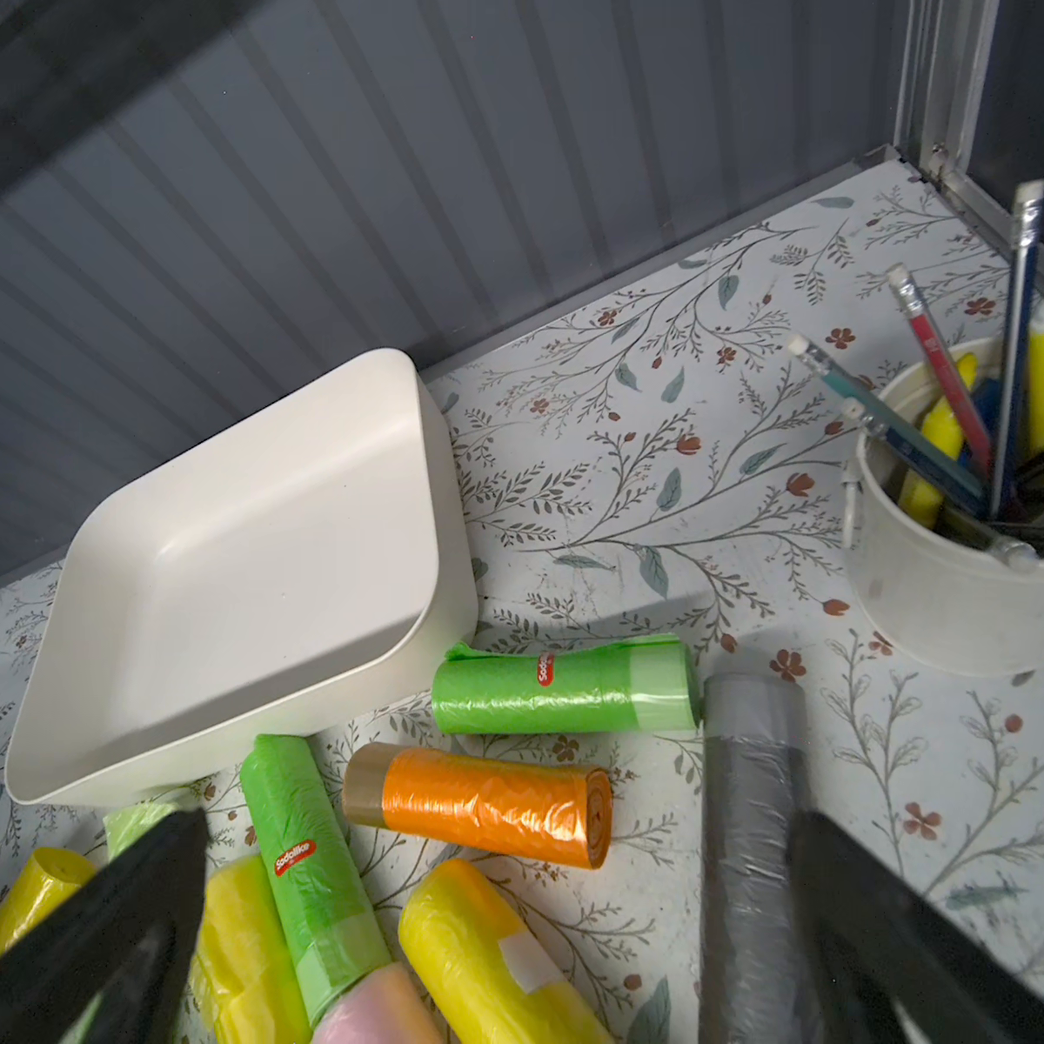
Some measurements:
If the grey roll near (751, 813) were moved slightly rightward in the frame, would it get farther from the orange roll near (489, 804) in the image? yes
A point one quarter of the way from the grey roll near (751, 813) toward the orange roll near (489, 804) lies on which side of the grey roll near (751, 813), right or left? left
